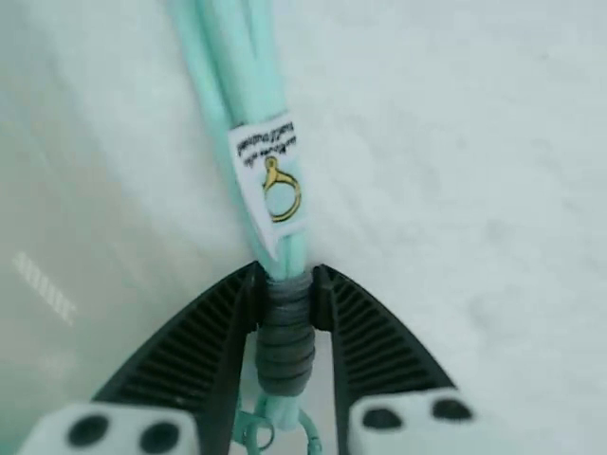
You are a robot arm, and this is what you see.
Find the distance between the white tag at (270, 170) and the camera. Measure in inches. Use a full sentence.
The z-distance from the camera to the white tag at (270, 170) is 4.4 inches.
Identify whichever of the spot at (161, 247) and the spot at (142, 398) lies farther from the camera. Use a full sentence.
From the camera's viewpoint, the farther of the spot at (161, 247) and the spot at (142, 398) is the spot at (161, 247).
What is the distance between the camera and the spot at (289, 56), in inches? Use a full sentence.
In this image, the depth of the spot at (289, 56) is roughly 4.4 inches.
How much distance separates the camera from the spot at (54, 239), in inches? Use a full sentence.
The camera is separated from the spot at (54, 239) by 5.3 inches.
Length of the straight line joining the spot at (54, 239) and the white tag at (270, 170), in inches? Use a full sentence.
The distance separating the spot at (54, 239) and the white tag at (270, 170) is roughly 3.0 inches.
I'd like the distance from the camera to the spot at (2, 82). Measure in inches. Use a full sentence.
The range from the camera to the spot at (2, 82) is 4.7 inches.
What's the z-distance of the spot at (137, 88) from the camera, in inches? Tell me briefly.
The depth of the spot at (137, 88) is 4.6 inches.
